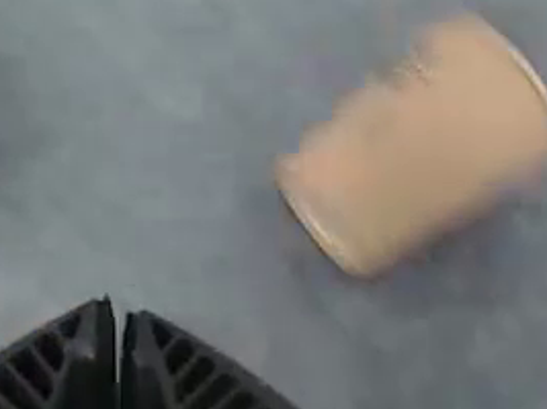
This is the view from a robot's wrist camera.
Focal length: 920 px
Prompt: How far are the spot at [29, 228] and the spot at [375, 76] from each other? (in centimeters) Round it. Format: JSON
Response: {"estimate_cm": 16}

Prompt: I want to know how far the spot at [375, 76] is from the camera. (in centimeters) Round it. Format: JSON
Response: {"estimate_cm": 41}

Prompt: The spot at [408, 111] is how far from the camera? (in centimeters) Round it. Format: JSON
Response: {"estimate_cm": 34}

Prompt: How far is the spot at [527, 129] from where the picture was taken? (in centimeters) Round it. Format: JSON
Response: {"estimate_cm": 35}

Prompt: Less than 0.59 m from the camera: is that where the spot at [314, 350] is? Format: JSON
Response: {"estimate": true}

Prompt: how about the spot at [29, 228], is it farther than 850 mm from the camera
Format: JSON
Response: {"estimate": false}

